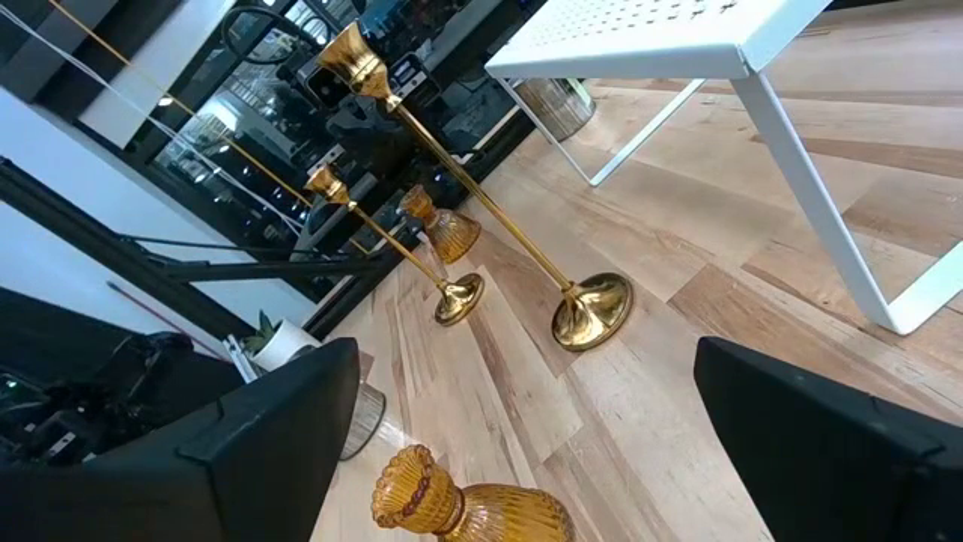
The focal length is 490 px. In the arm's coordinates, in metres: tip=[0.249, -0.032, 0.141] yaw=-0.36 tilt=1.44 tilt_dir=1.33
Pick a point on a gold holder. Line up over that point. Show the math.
Gold holder: at (593, 309)
Spot straight below the gripper: below the image
Error right in the image ~ -0.042 m
Error up in the image ~ 0.203 m
Image right, in the arm's axes = (cos(yaw), sin(yaw)) = (cos(-0.36), sin(-0.36)) = (0.936, -0.352)
Image up, in the arm's axes = (-sin(yaw), cos(yaw)) = (0.352, 0.936)
Move = error right * image right + error up * image up = -0.042 * (0.936, -0.352) + 0.203 * (0.352, 0.936) = (0.032, 0.205) m
Target = tip + move = (0.249, -0.032) + (0.032, 0.205) = (0.281, 0.173) m
Distance to move = sqrt(0.032**2 + 0.205**2) = 0.207 m
Lined up before moving (within 0.02 m)? 0.207 >= 0.02, so no
